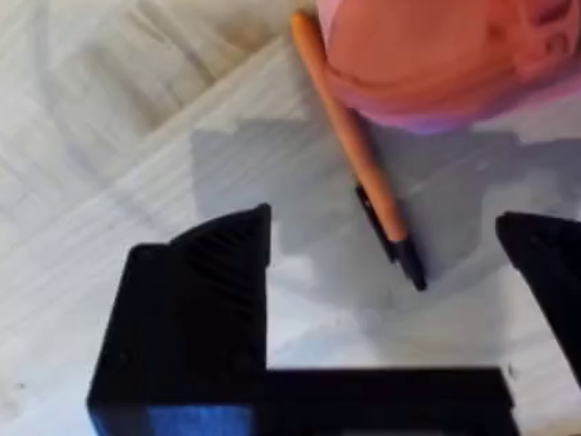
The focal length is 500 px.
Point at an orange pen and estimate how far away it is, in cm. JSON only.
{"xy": [358, 170], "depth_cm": 23.1}
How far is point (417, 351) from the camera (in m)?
0.28
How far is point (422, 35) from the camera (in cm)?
14.5
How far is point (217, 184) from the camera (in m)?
0.24
